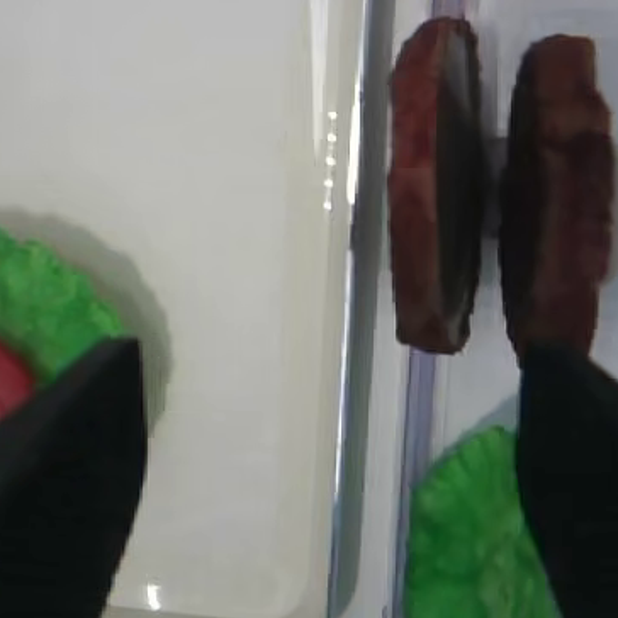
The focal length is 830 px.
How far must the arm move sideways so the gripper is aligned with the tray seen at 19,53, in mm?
106 to the left
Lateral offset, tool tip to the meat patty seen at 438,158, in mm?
26 to the right
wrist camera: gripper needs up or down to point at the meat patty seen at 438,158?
up
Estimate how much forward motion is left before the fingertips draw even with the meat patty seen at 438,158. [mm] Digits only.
80
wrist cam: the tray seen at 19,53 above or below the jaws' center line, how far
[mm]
17 up
